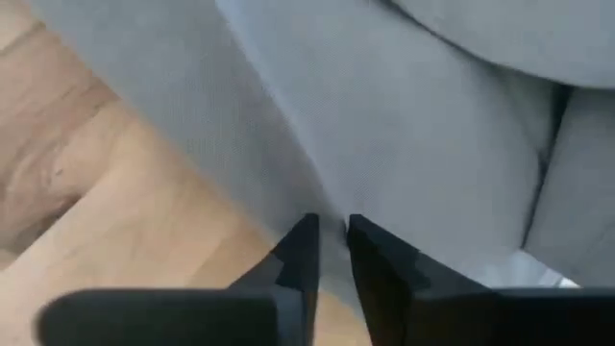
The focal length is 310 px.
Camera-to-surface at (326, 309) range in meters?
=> Looks like 0.122 m.
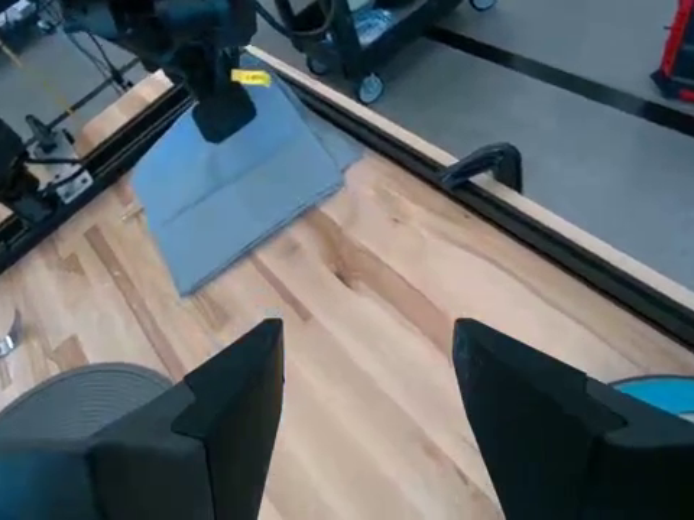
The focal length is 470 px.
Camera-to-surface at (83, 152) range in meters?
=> Looks like 0.731 m.
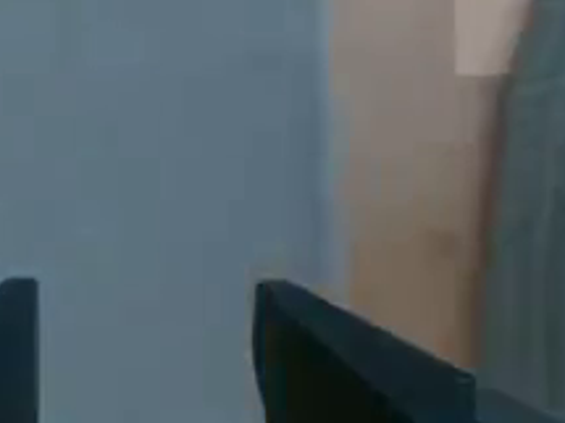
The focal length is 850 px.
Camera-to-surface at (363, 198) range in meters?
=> Looks like 0.148 m.
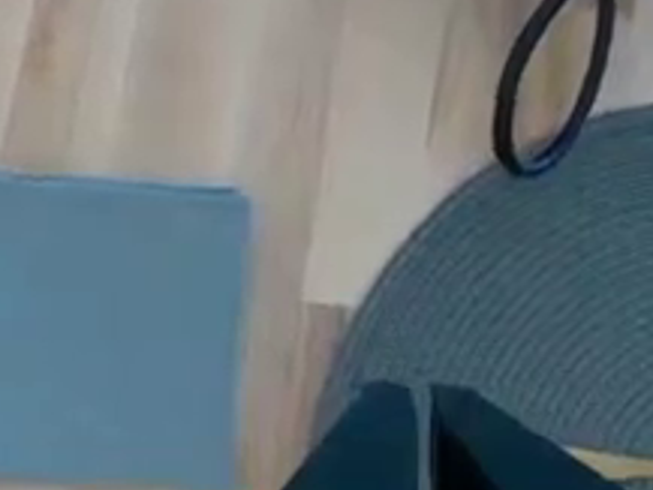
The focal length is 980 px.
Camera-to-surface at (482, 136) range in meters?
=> Looks like 0.424 m.
